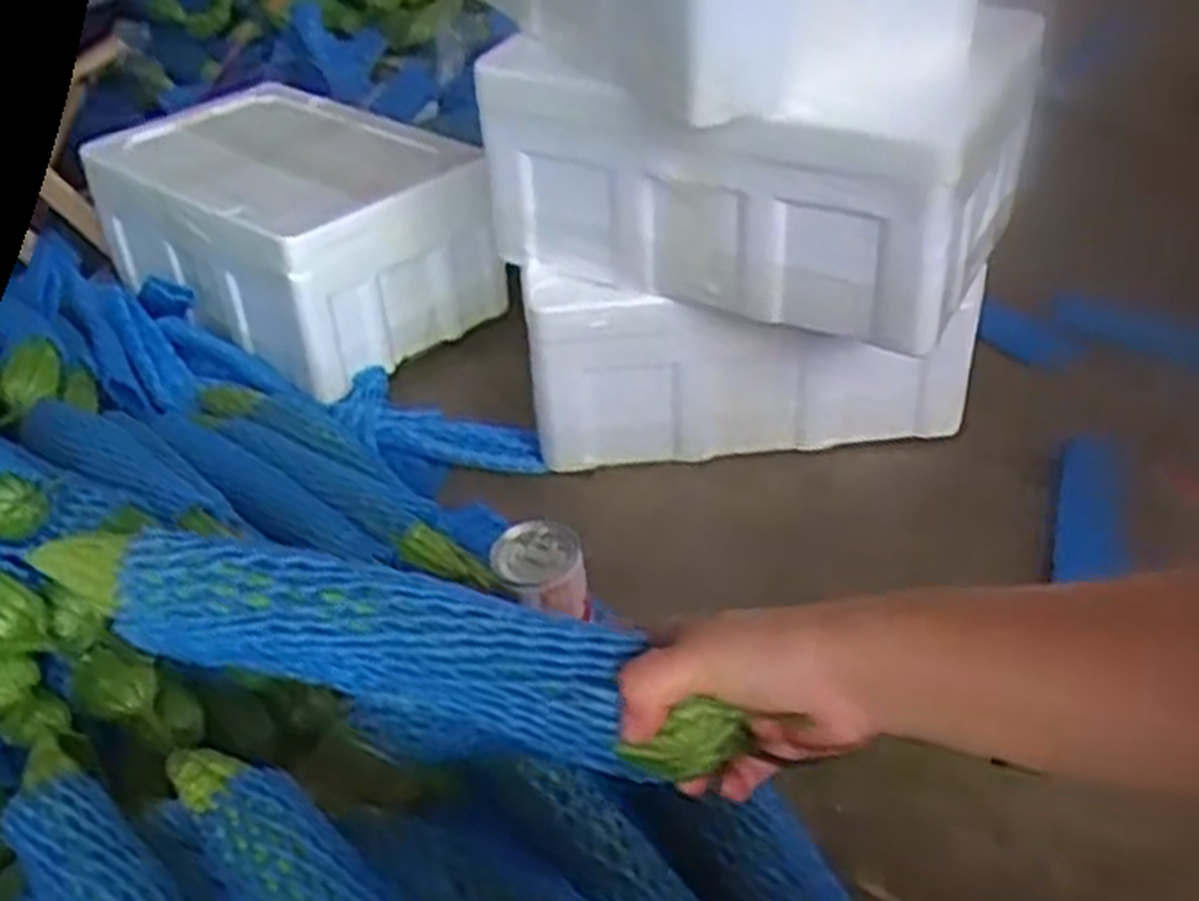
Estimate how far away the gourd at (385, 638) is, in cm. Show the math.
Endpoints: (31, 549), (738, 741)
Physical span ≈ 32.5 cm
Span in pixels = √((738 - 31)² + (741 - 549)²) = 733 px
Focal length ≈ 1210 px
Depth = focal length · physical span / span in pixels = 1210 · 32.5 / 733 = 53.6 cm
